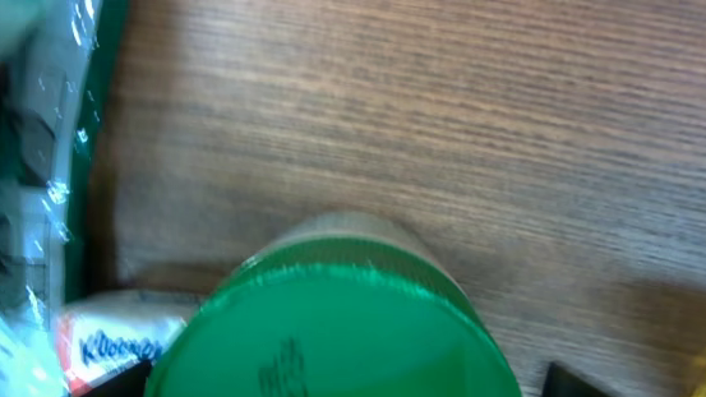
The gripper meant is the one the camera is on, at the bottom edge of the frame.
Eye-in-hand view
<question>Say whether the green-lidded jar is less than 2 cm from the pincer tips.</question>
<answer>nope</answer>
